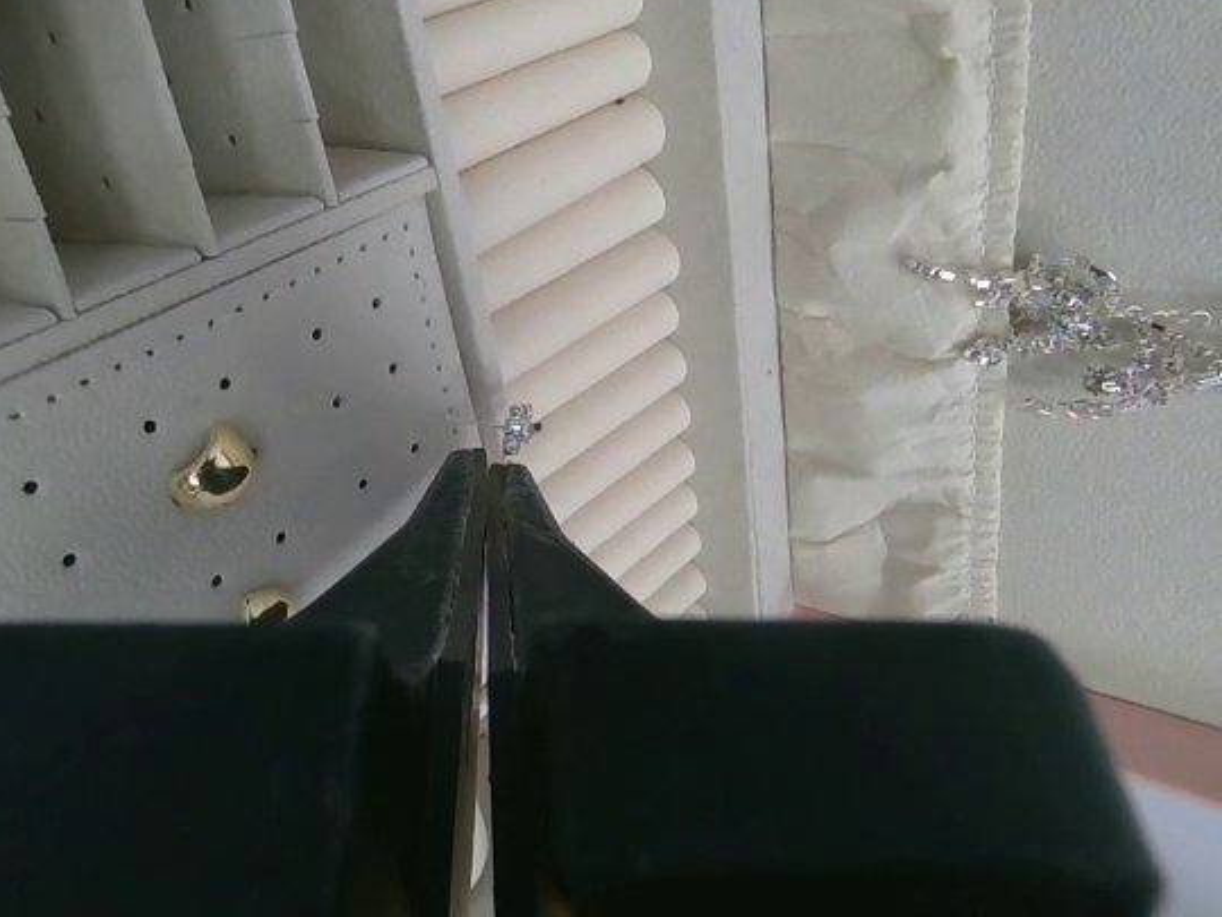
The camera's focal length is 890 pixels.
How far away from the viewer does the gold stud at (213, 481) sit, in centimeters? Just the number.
12.6
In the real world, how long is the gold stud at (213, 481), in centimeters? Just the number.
1.3
